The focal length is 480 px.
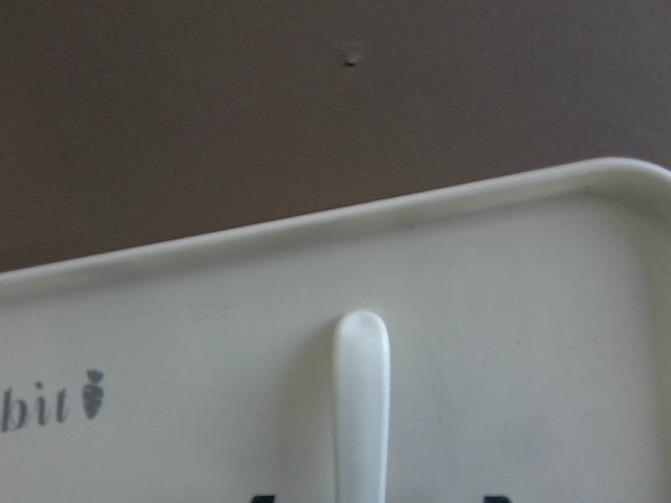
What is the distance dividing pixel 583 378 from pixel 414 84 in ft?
0.341

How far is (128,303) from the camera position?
153mm

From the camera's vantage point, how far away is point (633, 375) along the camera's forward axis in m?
0.150

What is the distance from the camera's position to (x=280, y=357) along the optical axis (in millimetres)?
152

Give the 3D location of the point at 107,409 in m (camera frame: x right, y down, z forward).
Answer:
(-0.073, 0.051, 0.155)

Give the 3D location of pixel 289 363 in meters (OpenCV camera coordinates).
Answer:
(-0.014, 0.036, 0.152)

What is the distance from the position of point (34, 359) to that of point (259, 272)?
0.258 ft

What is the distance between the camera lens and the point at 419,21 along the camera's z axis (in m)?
0.141

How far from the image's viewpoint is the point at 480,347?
149 mm

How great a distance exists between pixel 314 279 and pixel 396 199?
0.035m

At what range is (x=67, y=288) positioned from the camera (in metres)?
0.153

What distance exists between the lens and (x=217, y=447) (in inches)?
6.06

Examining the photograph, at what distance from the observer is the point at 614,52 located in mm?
141

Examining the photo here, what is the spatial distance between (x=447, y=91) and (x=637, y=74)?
0.184ft

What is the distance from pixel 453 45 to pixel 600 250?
0.076 metres

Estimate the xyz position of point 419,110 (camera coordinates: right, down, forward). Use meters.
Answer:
(0.025, -0.042, 0.145)

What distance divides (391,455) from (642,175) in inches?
4.44

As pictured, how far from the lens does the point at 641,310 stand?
149 mm
